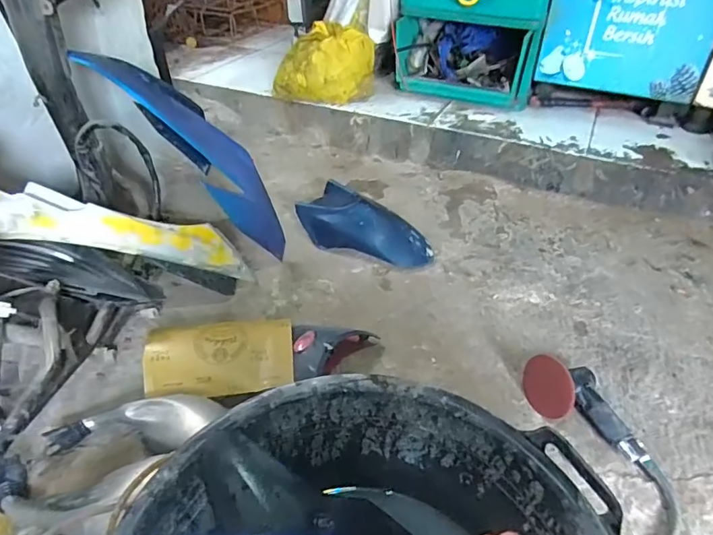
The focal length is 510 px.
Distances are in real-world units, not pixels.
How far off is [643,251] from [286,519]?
0.954 meters

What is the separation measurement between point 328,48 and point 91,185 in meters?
0.760

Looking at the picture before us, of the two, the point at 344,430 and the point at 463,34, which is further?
the point at 463,34

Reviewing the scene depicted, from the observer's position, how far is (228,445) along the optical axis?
0.526 meters

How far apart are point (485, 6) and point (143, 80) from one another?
880mm

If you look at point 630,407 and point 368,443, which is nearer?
point 368,443

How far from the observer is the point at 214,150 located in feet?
3.062

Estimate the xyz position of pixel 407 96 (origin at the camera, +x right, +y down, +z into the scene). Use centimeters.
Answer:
(15.0, -50.5, 149.7)

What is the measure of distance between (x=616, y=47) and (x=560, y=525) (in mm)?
1210

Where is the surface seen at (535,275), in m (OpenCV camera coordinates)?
(0.367, 0.016, 1.040)

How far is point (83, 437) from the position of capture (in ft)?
2.415

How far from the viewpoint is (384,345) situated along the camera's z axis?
2.975ft

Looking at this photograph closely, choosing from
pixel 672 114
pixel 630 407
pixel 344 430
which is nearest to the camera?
pixel 344 430

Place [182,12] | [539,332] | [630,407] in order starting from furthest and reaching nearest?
[182,12] → [539,332] → [630,407]

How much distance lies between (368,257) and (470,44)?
766 mm

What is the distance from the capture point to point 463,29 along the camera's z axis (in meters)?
1.444

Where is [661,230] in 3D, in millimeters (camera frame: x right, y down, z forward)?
(683, -84, 1133)

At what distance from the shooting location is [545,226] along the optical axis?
1.183m

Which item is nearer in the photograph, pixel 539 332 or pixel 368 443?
pixel 368 443

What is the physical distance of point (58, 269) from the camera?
2.589ft

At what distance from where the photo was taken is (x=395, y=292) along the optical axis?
1022 mm

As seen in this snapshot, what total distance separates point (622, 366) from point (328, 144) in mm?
976

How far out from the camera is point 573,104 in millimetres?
1419
